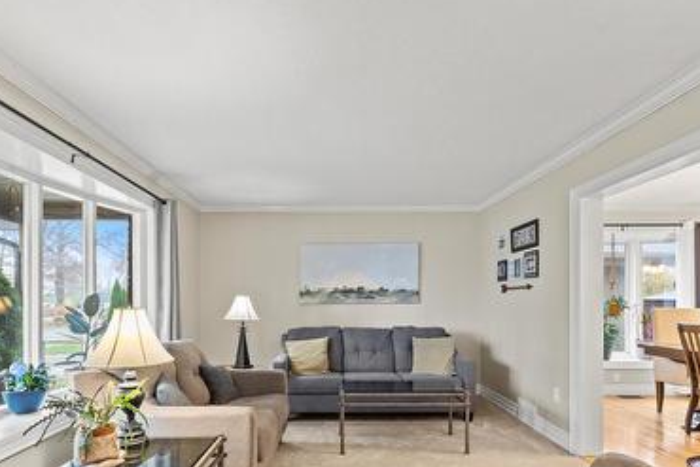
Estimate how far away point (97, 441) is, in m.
1.92
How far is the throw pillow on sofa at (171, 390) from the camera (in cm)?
294.1
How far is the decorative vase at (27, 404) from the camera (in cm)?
295.5
